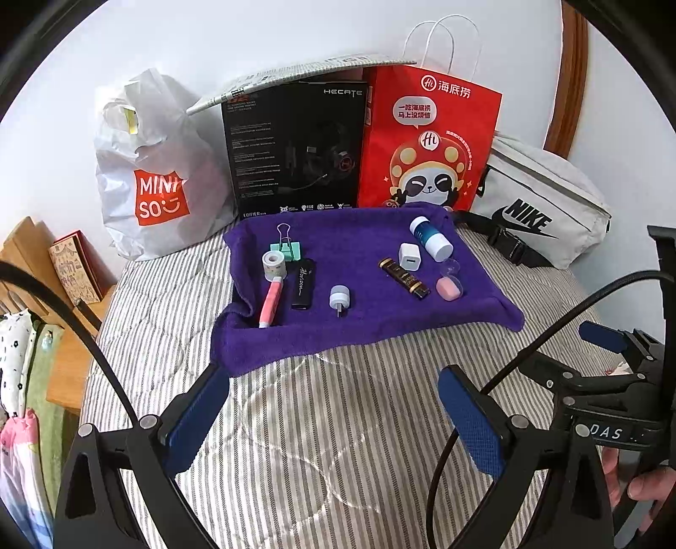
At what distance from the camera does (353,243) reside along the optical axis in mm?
390

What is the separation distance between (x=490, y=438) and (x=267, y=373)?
0.233 meters

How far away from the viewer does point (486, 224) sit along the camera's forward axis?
427 millimetres

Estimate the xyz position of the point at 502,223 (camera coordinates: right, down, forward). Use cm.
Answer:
(33.1, -13.5, 41.9)

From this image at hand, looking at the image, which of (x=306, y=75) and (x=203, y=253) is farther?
(x=203, y=253)

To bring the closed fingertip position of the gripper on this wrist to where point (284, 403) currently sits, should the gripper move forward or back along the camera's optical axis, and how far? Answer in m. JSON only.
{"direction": "forward", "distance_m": 0.108}

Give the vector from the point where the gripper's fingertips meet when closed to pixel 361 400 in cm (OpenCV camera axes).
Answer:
(2.7, 7.4, 11.2)

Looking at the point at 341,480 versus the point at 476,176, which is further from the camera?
the point at 476,176

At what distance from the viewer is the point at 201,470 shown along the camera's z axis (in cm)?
18.2

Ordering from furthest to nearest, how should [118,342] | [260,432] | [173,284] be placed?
[173,284]
[118,342]
[260,432]

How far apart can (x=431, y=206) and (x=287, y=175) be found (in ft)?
0.800

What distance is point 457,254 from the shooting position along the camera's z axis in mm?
365

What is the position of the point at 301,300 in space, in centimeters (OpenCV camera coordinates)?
(-3.8, 1.0, 30.5)

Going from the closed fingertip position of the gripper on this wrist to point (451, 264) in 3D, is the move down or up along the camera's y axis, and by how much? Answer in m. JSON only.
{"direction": "up", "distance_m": 0.074}

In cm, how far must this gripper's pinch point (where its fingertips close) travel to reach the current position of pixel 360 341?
15.2

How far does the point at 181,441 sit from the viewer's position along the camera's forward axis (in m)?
0.064

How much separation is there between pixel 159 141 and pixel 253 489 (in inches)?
15.06

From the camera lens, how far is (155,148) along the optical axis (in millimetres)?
216

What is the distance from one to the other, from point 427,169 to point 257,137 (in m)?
0.273

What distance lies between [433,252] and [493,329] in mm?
141

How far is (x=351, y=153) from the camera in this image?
14.37 inches

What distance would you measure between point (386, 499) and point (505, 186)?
20.23 inches

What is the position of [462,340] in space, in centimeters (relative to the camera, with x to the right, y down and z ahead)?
(15.8, 5.9, 29.0)

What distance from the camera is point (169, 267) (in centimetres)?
35.7

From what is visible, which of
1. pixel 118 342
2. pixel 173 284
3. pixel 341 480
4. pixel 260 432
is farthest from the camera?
pixel 173 284

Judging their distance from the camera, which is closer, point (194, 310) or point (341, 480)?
point (341, 480)

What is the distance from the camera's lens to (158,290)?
0.325m
